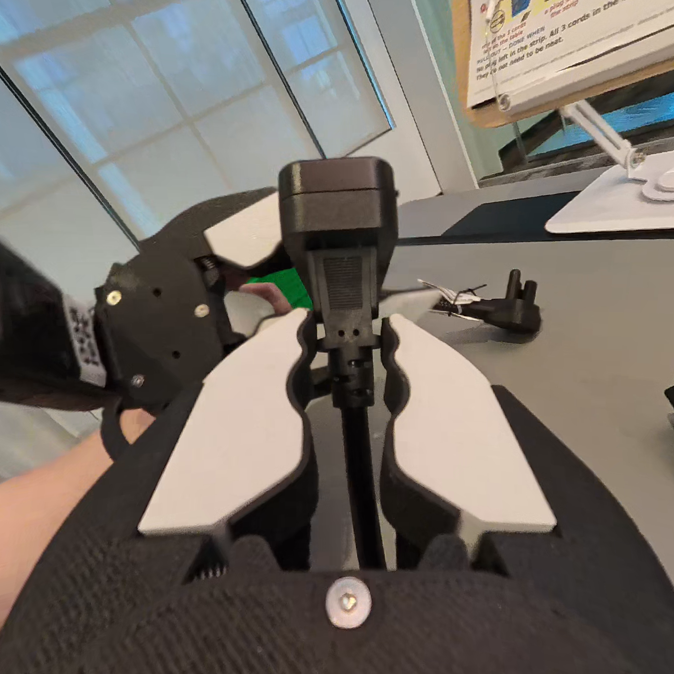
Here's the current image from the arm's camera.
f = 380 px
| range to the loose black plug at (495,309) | 0.287 m |
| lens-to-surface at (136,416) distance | 0.199 m |
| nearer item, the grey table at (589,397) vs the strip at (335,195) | The strip |
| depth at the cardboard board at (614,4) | 0.254 m |
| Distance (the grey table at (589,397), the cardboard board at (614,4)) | 0.272 m |
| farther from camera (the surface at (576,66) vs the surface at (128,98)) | The surface at (128,98) |
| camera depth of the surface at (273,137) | 2.895 m |
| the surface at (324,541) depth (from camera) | 0.233 m |
